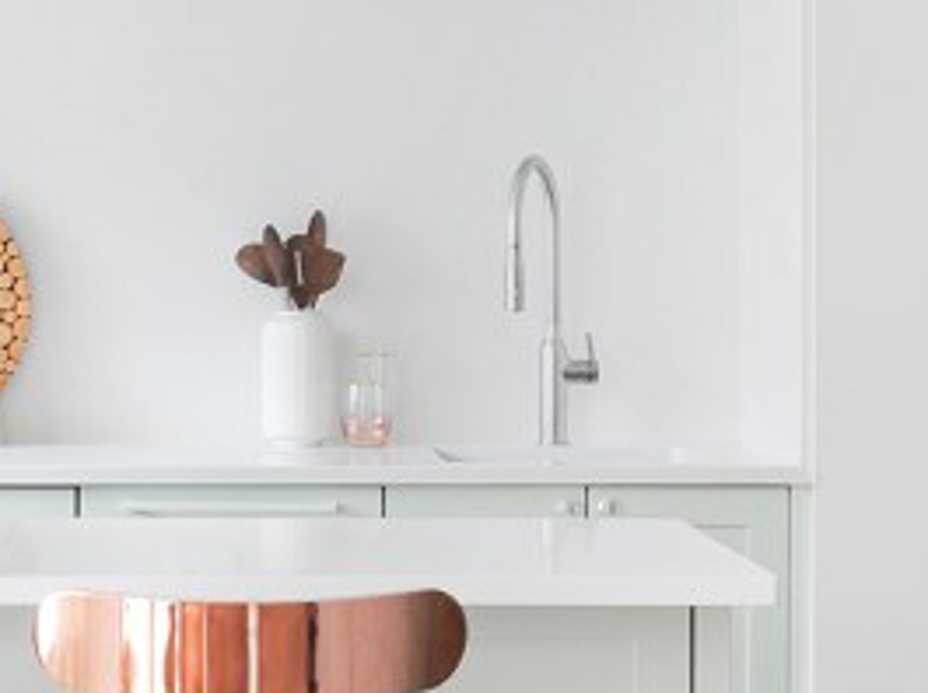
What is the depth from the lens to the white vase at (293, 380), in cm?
563.7
